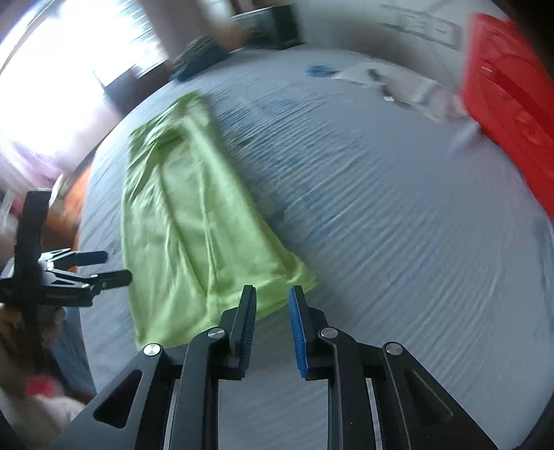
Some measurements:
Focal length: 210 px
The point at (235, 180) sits 24.0 cm from the camera.
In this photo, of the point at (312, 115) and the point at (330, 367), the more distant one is the point at (312, 115).
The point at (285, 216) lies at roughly 21.6 cm from the camera.
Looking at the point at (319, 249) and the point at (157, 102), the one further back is the point at (157, 102).
